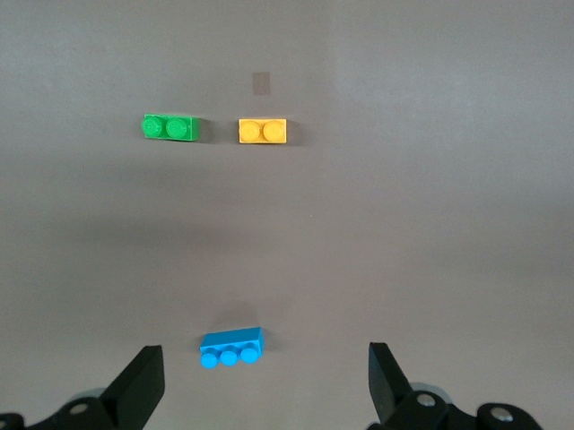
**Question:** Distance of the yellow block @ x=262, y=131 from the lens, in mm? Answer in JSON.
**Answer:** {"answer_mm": 459}

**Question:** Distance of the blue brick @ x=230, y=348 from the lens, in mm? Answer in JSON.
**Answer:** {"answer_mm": 541}

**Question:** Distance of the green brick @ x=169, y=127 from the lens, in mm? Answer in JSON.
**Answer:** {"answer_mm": 441}

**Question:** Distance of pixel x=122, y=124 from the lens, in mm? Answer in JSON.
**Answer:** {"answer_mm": 494}

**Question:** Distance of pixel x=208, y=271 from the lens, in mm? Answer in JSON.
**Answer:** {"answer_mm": 549}

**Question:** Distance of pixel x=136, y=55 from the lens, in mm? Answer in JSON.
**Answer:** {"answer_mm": 471}

